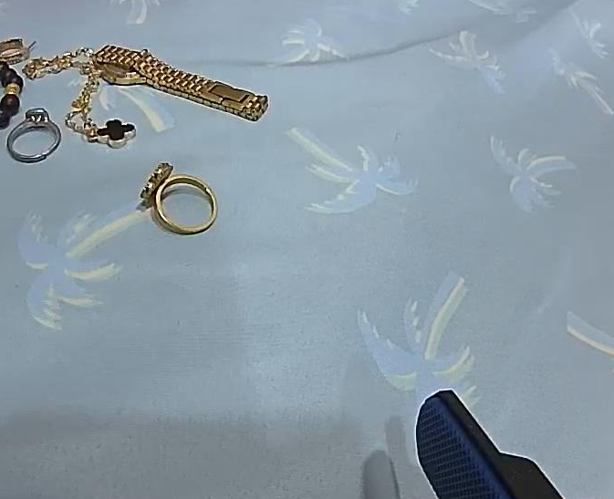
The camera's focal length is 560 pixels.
Point (171, 386) further away than point (162, 118)? Yes or no?
no
What is the Euclidean distance between point (289, 208) and point (5, 304) (cm)? Roughly is fine.
about 9 cm
Camera-to-point (577, 471) range (cm)? Roughly is fine.
about 14 cm
Could you work out the distance between point (171, 386) and point (577, 471) (cm)? Roughly is fine.
about 12 cm
